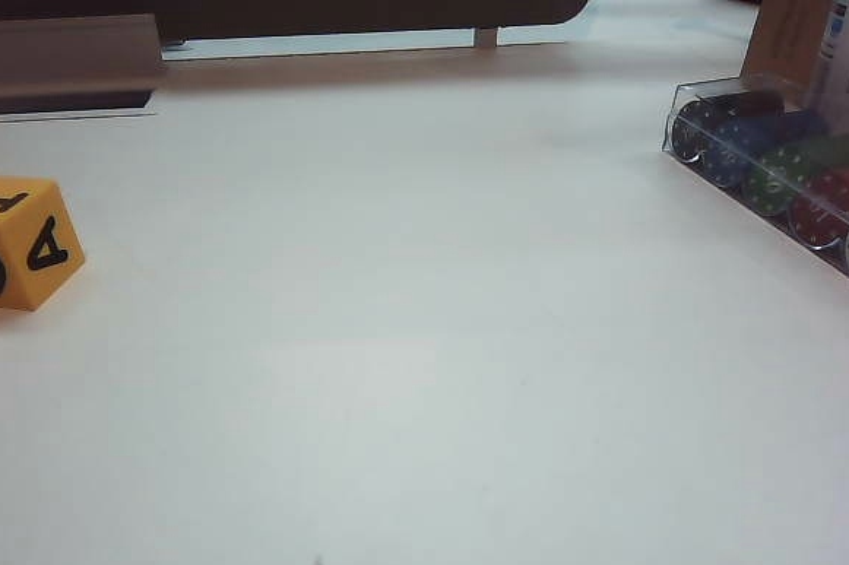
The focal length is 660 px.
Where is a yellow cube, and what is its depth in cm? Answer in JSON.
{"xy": [0, 240], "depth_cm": 32.1}
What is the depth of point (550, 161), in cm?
47.6
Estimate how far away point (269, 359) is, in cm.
31.0
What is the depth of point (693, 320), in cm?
32.7
